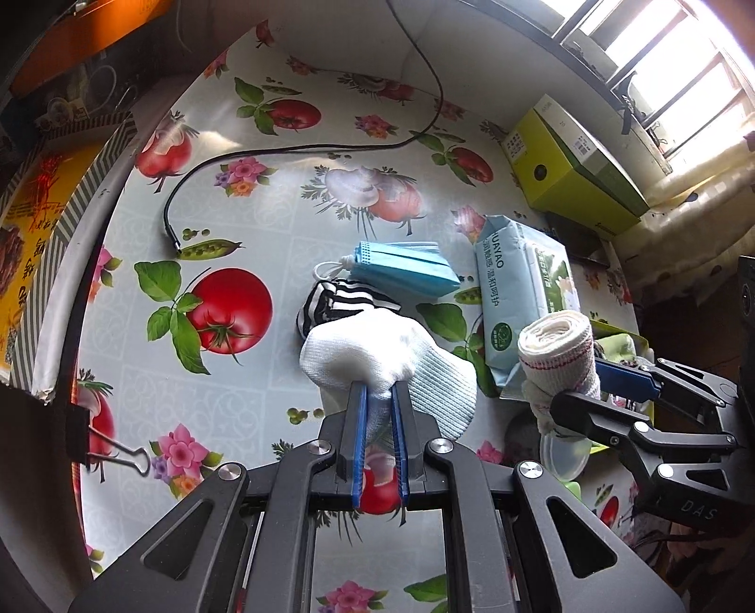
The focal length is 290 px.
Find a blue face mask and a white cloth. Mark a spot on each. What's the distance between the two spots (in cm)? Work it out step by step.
Blue face mask: at (407, 267), depth: about 21.3 cm
White cloth: at (557, 356), depth: about 11.3 cm
Difference across the image: about 8.1 cm
Depth difference = 21.3 - 11.3 = 10.0 cm
Distance = sqrt(difference across the image^2 + depth difference^2) = sqrt(8.1^2 + 10.0^2) = 12.9 cm
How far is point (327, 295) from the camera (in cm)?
19.6
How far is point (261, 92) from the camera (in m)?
0.263
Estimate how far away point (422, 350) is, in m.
0.131
